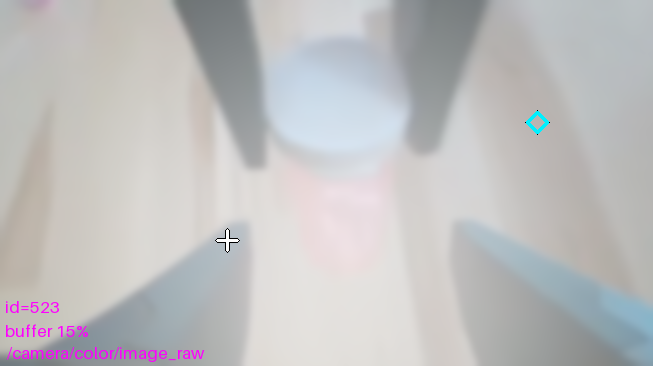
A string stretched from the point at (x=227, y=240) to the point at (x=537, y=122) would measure 20.2 cm.
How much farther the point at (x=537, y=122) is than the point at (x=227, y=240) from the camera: 16.0 cm.
